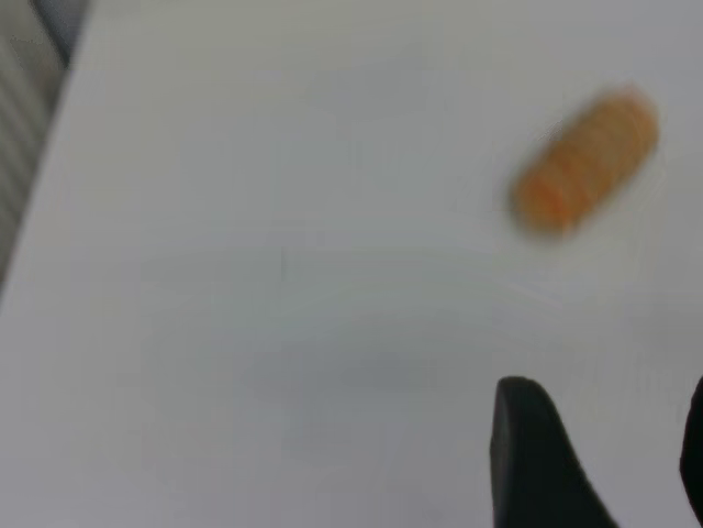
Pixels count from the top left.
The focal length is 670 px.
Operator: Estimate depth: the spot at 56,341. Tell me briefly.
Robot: About 495 mm from the camera.
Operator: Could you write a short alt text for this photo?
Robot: Blurry view of an orange-brown, rounded object on a pale surface near black gripper tips.
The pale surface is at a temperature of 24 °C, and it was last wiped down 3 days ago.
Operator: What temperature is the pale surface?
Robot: It is at 24 °C.
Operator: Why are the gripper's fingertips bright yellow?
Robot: They aren't yellow; the fingertips are black.
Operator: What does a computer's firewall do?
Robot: It monitors network traffic and blocks connections that its rules don't allow.
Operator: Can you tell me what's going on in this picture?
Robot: A blurry orange-brown, roughly cylindrical object lies on a plain whitish surface, with dark gripper fingers poking in at the bottom right.
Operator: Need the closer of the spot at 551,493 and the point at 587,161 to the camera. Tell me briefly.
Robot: The spot at 551,493, it seems.
